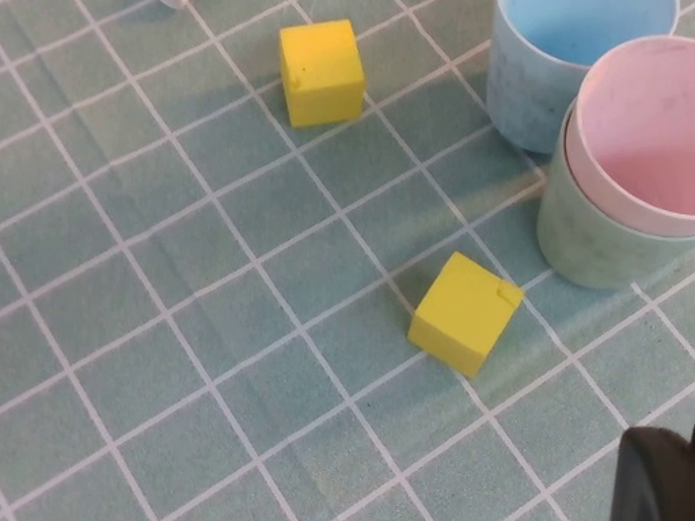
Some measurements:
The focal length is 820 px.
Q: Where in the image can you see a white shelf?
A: I don't see the white shelf anywhere in the frame.
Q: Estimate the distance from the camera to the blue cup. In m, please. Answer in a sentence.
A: The camera sees the blue cup at a depth of 0.406 m.
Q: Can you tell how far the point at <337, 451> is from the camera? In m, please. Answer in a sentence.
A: In camera coordinates, the point at <337, 451> has a depth of 0.355 m.
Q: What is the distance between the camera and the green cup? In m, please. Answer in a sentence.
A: Along the camera's viewing axis, the green cup is 0.330 m out.
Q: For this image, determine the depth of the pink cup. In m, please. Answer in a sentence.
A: The scene depth at the pink cup is 0.348 m.
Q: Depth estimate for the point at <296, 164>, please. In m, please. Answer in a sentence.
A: The camera sees the point at <296, 164> at a depth of 0.410 m.
